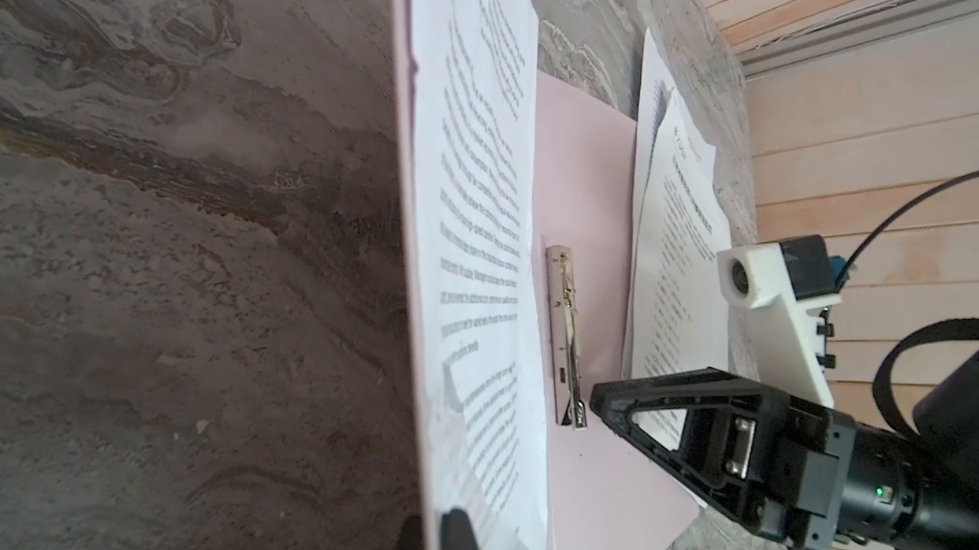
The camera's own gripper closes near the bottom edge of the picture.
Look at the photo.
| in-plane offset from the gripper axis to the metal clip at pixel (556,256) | Right: 8 cm, down: 6 cm. |
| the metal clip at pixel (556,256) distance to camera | 32 cm. |
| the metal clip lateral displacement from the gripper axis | Right: 8 cm. |
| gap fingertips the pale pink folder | 31 cm. |
